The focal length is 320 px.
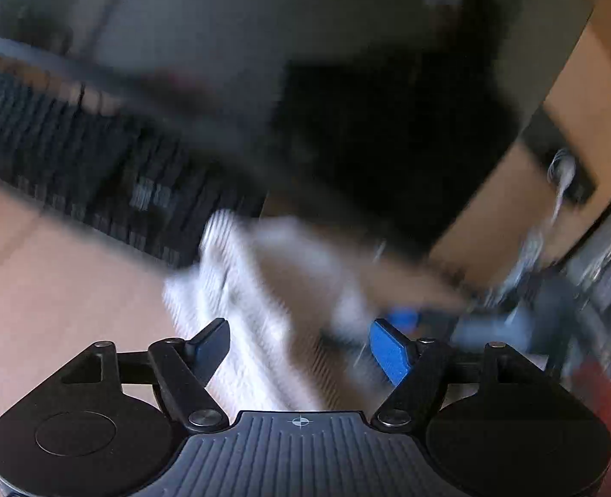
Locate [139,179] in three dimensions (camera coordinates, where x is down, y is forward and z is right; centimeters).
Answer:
(-6.4, 25.8, -15.1)

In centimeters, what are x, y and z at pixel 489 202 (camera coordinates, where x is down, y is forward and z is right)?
(-8.3, 50.5, 33.5)

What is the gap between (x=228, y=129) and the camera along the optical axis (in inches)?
10.46

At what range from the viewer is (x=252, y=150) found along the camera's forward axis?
0.276 metres

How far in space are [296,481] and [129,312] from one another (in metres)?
0.221

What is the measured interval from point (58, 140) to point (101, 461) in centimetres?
30.7

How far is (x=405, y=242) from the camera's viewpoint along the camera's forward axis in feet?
1.048

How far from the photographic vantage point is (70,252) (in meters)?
0.215

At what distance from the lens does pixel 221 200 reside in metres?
0.291

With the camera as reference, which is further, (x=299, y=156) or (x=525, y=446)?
(x=299, y=156)

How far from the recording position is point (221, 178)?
11.92 inches

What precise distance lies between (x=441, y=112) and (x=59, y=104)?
0.384 meters

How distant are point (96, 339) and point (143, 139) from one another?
19.4 cm

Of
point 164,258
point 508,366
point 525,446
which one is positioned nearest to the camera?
point 525,446

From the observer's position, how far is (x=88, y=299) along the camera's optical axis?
0.665 feet

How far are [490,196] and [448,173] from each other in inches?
11.74

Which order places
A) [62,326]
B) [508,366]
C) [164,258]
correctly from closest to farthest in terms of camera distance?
[508,366] < [62,326] < [164,258]

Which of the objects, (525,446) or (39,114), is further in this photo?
(39,114)

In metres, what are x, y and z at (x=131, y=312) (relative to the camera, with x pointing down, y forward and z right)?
(0.050, 0.220, -0.135)

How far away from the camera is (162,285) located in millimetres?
251

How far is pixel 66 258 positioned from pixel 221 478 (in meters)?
0.250

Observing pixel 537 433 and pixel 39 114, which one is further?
pixel 39 114

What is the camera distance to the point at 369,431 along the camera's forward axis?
0.185 ft
